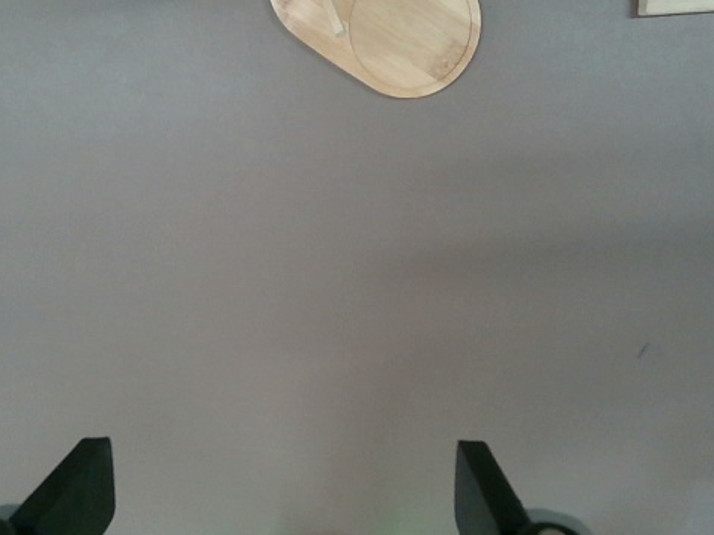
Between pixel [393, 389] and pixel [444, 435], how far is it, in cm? Around 8.5 cm, point to point.
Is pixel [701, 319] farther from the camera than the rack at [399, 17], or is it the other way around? Pixel [701, 319] is deeper.
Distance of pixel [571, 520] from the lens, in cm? I'd say 74.0 cm.
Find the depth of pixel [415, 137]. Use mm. I'd say 605 mm.
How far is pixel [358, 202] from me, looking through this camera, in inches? Roughly 24.4 in.
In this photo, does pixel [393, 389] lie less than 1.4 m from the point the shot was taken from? yes
